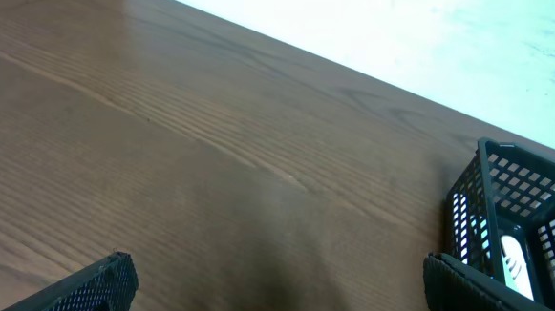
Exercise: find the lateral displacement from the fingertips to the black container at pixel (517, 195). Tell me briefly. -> 0.29 m right, roughly.
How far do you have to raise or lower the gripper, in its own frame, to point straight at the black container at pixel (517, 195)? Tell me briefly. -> Move the gripper 0.13 m down.
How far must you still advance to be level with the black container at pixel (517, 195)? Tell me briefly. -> Estimated 0.24 m.
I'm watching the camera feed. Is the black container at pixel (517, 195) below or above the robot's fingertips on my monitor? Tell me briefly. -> In the shot, the black container at pixel (517, 195) is above the robot's fingertips.
